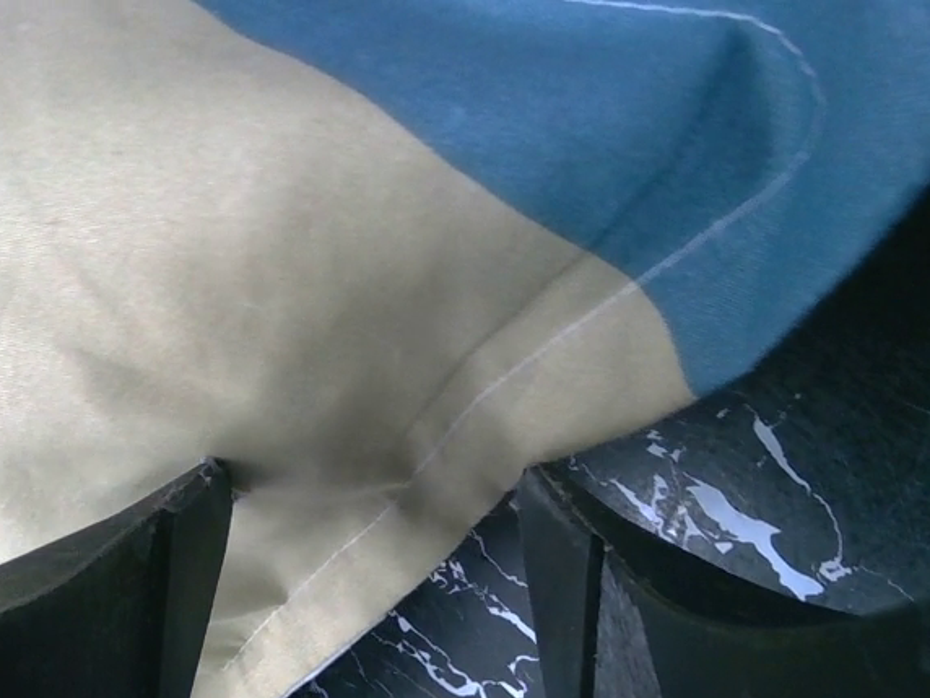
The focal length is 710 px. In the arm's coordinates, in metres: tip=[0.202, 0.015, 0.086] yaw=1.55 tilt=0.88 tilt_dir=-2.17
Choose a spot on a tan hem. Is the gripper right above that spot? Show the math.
Tan hem: at (488, 427)
Going straight down, the gripper lands at: (370, 481)
Offset right in the picture ≈ 0.024 m
Offset up in the picture ≈ 0.017 m
Picture right, in the arm's axes = (cos(yaw), sin(yaw)) = (cos(1.55), sin(1.55)) = (0.021, 1.000)
Picture up, in the arm's axes = (-sin(yaw), cos(yaw)) = (-1.000, 0.021)
Move = offset right × picture right + offset up × picture up = 0.024 × (0.021, 1.000) + 0.017 × (-1.000, 0.021) = (-0.016, 0.024) m
New position = tip + move = (0.202, 0.015) + (-0.016, 0.024) = (0.186, 0.039) m
Length of the move = √((-0.016)² + 0.024²) = 0.029 m
Lined up (within 0.02 m)? 0.029 ≥ 0.02, so no
